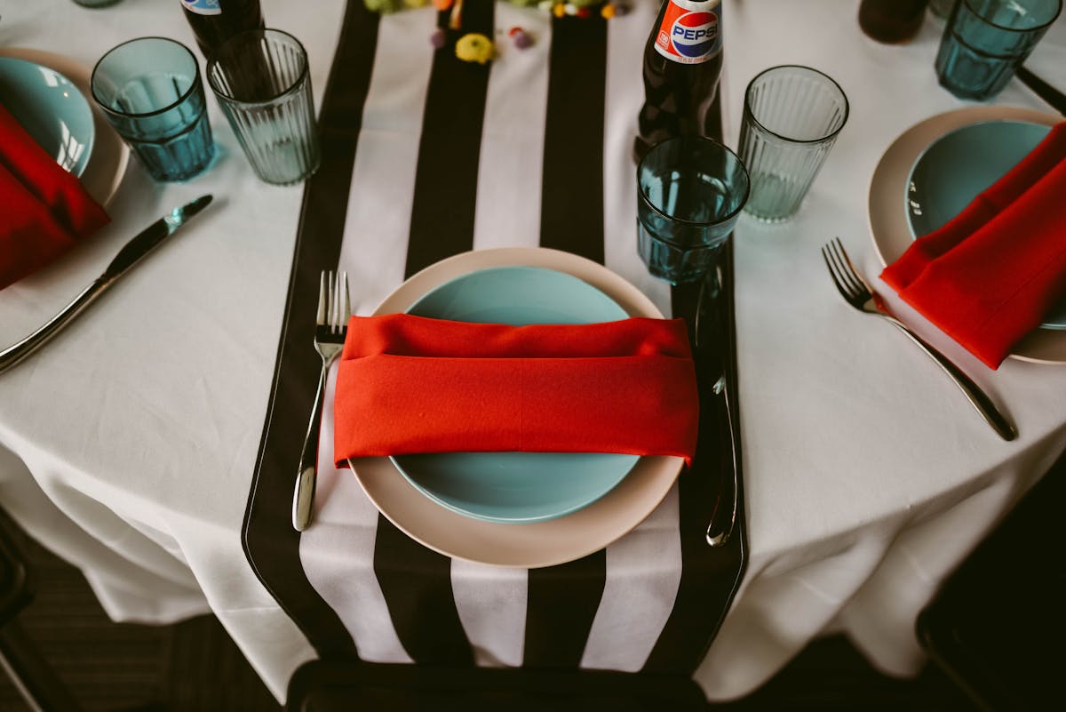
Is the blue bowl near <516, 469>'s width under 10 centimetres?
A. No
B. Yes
A
